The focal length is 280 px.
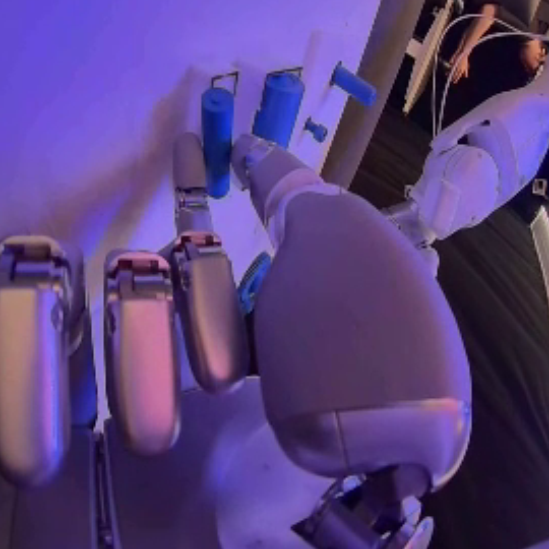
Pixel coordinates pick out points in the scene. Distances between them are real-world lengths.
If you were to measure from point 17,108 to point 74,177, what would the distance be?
0.112ft

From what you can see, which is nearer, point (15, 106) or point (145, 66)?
point (15, 106)

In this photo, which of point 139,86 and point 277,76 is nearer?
point 139,86

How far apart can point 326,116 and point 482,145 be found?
0.716 feet

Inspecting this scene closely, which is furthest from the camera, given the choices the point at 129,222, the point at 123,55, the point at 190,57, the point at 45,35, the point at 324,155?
the point at 324,155

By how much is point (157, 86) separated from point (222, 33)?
4.0 centimetres

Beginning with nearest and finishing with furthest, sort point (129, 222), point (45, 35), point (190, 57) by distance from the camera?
point (45, 35) → point (190, 57) → point (129, 222)

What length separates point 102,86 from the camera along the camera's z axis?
0.076 meters

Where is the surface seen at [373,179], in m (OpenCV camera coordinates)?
(0.539, -0.393, 1.398)

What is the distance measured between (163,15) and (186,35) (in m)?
0.015

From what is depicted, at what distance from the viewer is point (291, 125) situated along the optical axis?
0.150 metres

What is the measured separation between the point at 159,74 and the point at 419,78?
5.678 feet

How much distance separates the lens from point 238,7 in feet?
0.346

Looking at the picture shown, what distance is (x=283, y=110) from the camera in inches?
5.47

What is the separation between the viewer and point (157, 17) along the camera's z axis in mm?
78

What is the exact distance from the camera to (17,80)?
4.9 cm

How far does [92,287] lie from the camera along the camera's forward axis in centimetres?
12.7

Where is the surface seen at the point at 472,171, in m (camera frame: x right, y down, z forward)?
(0.256, -0.094, 0.291)

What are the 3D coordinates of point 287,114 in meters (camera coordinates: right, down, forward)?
(0.008, -0.071, 0.142)

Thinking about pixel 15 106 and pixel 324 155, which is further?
pixel 324 155

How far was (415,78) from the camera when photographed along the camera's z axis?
1.329m

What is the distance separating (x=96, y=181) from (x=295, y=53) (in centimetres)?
14.8

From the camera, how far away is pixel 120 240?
12.9 cm
